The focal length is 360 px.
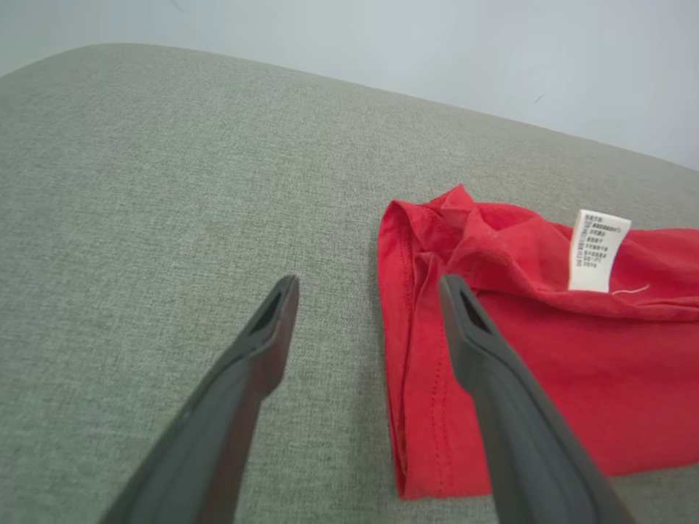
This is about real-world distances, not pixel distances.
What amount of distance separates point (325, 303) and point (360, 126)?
0.549ft

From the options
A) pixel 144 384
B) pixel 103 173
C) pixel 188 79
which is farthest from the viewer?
pixel 188 79

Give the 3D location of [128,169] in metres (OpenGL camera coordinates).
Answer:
(-0.113, 0.047, -0.188)

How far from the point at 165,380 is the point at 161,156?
0.131 m

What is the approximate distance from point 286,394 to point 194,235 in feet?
0.280

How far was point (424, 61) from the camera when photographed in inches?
20.24

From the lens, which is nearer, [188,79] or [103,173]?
[103,173]

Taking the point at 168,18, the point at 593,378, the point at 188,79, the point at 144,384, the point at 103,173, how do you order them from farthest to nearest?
the point at 168,18, the point at 188,79, the point at 103,173, the point at 593,378, the point at 144,384

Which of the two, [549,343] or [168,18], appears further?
[168,18]

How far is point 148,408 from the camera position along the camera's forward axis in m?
0.117

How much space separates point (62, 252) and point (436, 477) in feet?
0.556

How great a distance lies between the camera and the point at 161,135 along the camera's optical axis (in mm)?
216

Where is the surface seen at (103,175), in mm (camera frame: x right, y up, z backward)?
(-123, 43, -182)

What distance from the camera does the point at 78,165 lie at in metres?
0.184

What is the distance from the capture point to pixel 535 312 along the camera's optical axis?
6.57 inches

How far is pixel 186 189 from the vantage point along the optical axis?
0.185 meters

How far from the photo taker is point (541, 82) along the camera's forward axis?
52.7 centimetres

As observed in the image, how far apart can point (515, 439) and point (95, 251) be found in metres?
0.167

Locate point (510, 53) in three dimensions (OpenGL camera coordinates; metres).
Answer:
(0.229, 0.298, -0.505)

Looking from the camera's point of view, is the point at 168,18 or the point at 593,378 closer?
the point at 593,378

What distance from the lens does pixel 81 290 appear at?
0.454 ft

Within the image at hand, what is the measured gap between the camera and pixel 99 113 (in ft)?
0.731

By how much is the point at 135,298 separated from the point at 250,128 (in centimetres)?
14.2
